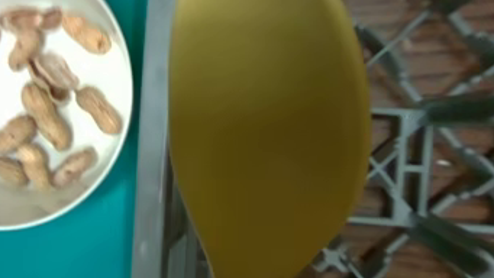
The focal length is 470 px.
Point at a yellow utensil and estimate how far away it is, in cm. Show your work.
Location: (268, 76)
Edges: (176, 173), (365, 173)
Span in the image = 365 - 176 = 189 px
Real span ~ 3.4 cm
Distance = focal length * real span / span in the image = 470 * 3.4 / 189 = 8.5 cm
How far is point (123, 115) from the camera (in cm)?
23.3
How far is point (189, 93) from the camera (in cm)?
8.5
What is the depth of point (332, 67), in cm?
8.0
